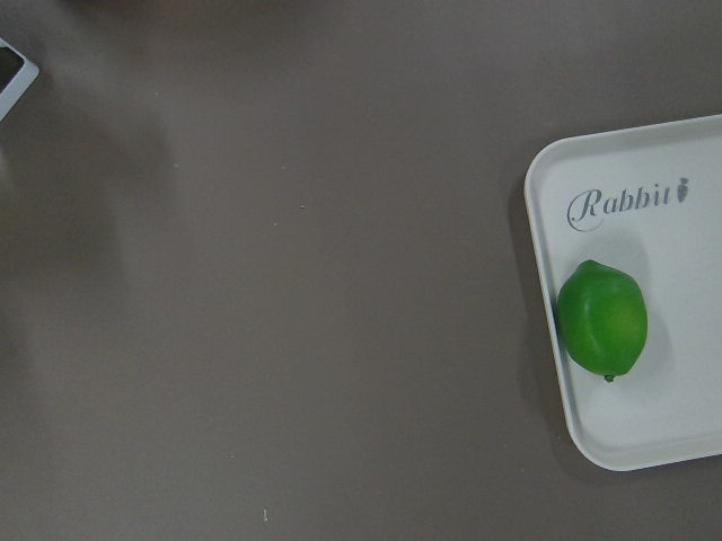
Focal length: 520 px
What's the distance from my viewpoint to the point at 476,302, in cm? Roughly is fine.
Roughly 35 cm.
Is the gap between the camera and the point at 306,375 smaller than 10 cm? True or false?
False.
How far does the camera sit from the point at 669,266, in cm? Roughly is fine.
Roughly 35 cm.
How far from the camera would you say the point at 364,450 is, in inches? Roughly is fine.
Roughly 14 in.
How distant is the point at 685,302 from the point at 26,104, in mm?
Roughly 463 mm.
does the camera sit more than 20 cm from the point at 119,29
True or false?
True.
